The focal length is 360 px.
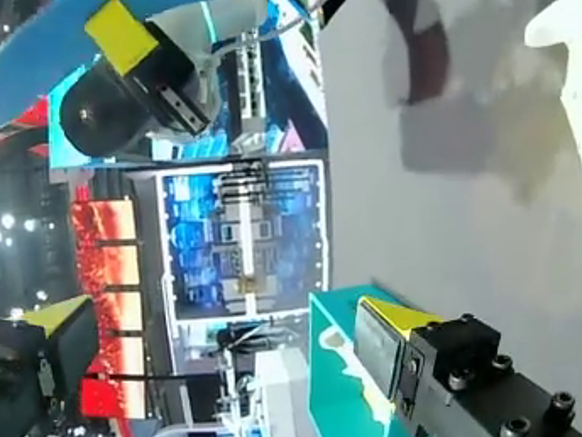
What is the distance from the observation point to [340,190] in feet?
2.924

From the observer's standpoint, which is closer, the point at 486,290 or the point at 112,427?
the point at 486,290

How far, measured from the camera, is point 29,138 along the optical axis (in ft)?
14.974

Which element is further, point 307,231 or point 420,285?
point 307,231

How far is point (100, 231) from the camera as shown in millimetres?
5709

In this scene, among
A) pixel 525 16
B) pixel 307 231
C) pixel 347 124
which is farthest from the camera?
pixel 307 231

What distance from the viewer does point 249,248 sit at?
5.903 m

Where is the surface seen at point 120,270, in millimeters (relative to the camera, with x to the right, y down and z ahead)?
(-2992, 989, 5853)

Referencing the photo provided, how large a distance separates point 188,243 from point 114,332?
92.82 inches

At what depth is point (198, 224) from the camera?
5843 mm

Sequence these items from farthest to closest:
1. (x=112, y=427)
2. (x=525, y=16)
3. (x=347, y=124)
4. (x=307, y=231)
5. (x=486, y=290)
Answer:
1. (x=112, y=427)
2. (x=307, y=231)
3. (x=347, y=124)
4. (x=486, y=290)
5. (x=525, y=16)

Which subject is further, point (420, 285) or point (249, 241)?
point (249, 241)

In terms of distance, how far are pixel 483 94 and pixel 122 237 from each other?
629.5cm

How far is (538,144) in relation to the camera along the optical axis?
297mm

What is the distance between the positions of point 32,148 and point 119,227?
2079mm

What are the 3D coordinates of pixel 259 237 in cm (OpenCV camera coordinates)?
(-48.1, 30.3, 554.7)

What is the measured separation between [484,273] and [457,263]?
5.9 centimetres

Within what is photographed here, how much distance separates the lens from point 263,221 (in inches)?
215.56

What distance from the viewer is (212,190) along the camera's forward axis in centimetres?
581.8

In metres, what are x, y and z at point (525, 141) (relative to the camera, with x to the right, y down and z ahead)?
(0.252, -0.071, 0.316)

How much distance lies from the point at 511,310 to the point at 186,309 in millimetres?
6295

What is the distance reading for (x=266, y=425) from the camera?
466.8 cm

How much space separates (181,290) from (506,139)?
20.426 ft
